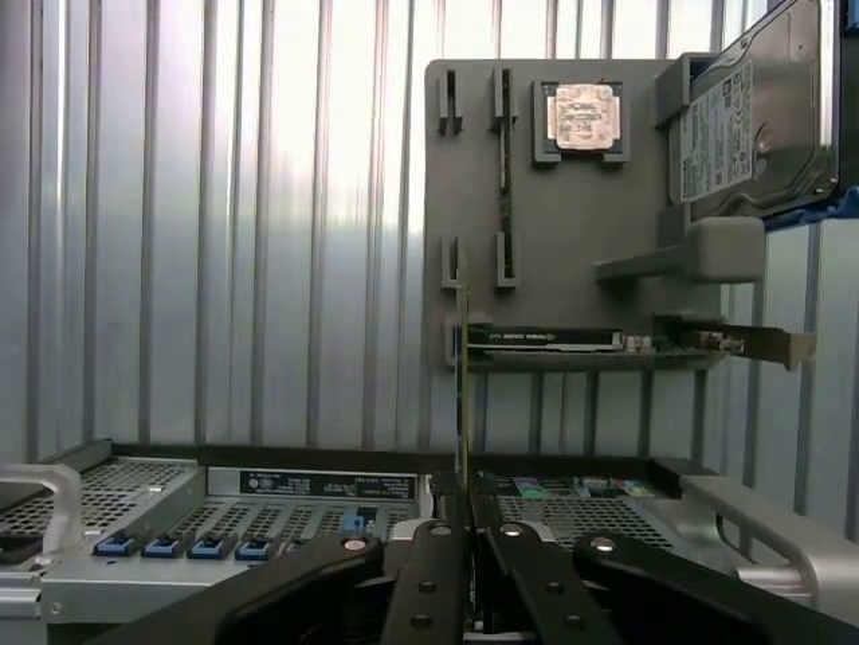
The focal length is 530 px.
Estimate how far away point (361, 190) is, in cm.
37.0
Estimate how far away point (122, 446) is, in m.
0.364
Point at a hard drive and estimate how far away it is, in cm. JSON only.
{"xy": [756, 133], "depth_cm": 26.8}
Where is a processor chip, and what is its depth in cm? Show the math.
Pixel: (585, 108)
Opposite edges: (587, 85), (587, 149)
Apparent span = 149 - 85 = 64 px
True span ≈ 4.3 cm
Depth = focal length × true span / apparent span = 530 × 4.3 / 64 = 35.6 cm
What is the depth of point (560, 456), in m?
0.367
